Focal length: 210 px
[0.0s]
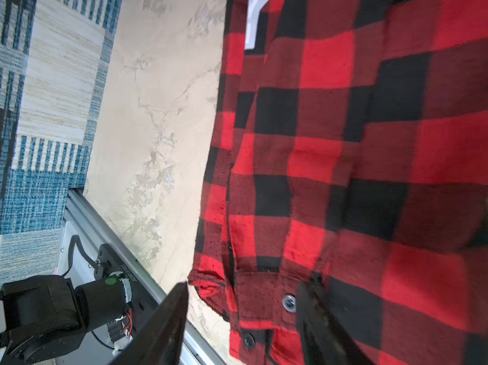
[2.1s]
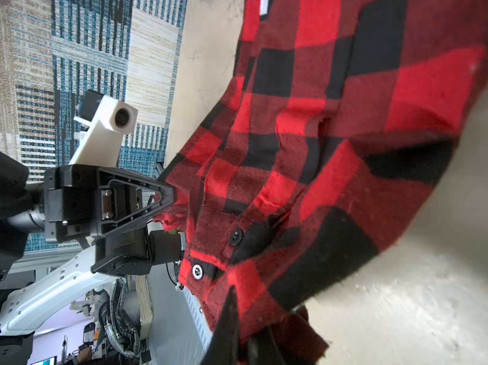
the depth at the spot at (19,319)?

0.339 metres.

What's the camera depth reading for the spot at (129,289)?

0.693 metres.

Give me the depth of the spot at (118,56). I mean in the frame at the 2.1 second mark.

0.500 metres.

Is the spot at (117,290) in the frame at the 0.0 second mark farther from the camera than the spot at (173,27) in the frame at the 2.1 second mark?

No.

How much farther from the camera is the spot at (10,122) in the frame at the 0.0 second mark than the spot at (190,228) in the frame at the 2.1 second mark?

0.195 metres.

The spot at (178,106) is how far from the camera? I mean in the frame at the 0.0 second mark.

0.294 metres.

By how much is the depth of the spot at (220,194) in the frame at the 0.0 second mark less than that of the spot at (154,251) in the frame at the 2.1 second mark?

0.153 metres.

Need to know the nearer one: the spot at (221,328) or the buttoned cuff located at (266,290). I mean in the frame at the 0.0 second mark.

The buttoned cuff located at (266,290).

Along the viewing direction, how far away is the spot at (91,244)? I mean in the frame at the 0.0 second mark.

0.429 metres.

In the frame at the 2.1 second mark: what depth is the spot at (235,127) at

0.230 metres.

